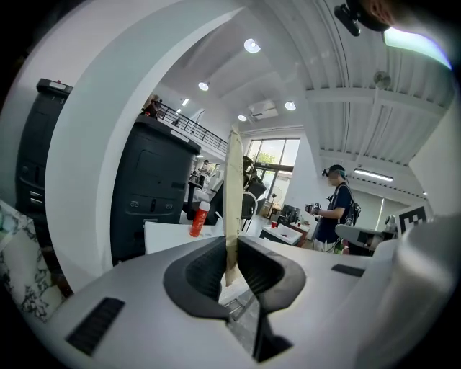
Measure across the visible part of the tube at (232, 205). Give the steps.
Actual size ≈ 1.9 cm
Opposite edges: (222, 205), (241, 206)
Apparent size = √((241 - 222)² + (206 - 205)²) = 19 px
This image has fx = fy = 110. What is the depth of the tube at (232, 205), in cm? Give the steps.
Depth = focal length · actual size / apparent size = 110 · 1.9 / 19 = 11.0 cm
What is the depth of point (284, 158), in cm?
488.5
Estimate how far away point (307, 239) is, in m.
3.36
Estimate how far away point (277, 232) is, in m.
1.24
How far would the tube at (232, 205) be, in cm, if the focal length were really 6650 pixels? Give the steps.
Depth = focal length · actual size / apparent size = 6650 · 1.9 / 19 = 665.0 cm
